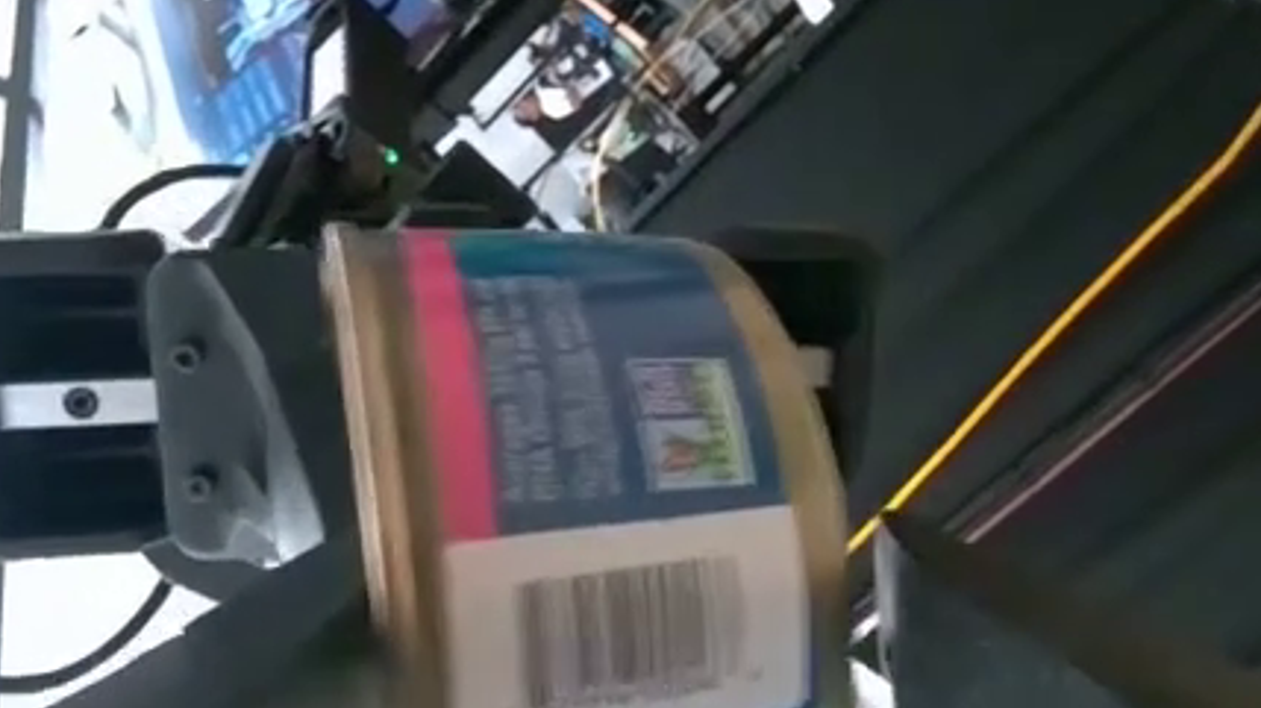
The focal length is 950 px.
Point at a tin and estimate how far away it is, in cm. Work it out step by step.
Pixel: (604, 530)
Opposite edges: (370, 572), (843, 518)
Apparent size = sqrt((843 - 370)^2 + (572 - 518)^2) = 476 px
Real size: about 4.5 cm
Distance from the camera = focal length * real size / apparent size = 950 * 4.5 / 476 = 9.0 cm
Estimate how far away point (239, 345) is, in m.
0.155
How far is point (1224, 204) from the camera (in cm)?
164.1
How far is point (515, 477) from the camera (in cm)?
8.5
